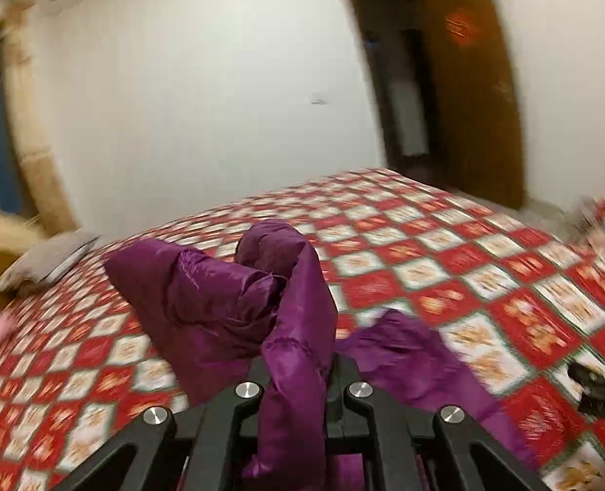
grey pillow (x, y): (48, 261)
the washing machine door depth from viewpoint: Washing machine door not visible
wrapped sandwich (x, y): Not in frame
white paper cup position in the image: Not visible
